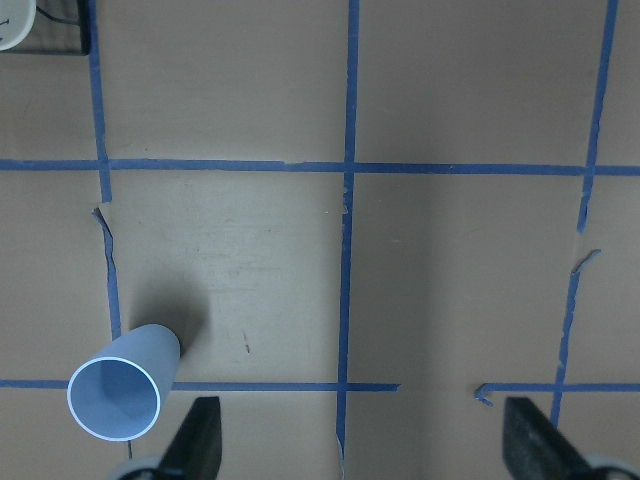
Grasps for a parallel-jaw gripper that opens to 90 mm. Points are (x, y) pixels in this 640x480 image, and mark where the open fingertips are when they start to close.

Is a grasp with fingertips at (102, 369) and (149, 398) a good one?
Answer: No

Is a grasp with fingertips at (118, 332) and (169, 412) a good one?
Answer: Yes

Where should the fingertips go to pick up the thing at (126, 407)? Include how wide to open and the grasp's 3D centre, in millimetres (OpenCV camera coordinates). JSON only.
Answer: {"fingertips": [[84, 355], [167, 411]], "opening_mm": 90, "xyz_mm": [-180, 132, 420]}

